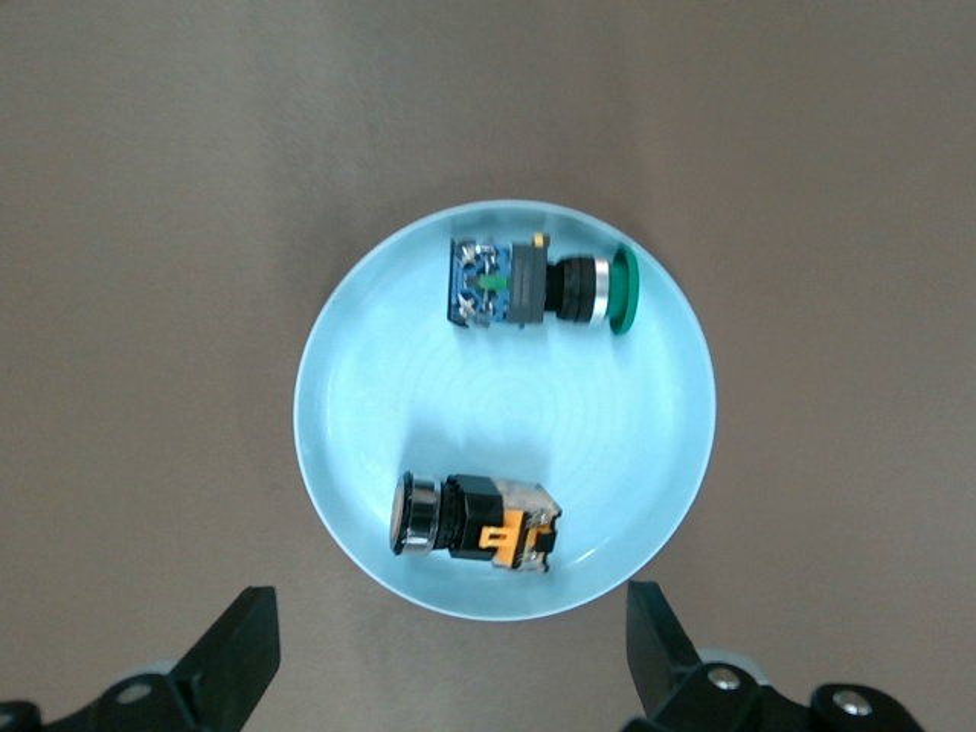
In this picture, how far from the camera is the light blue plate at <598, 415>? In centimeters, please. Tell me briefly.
The range from the camera to the light blue plate at <598, 415> is 27.8 centimeters.

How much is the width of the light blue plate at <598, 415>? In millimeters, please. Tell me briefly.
The width of the light blue plate at <598, 415> is 184 millimeters.

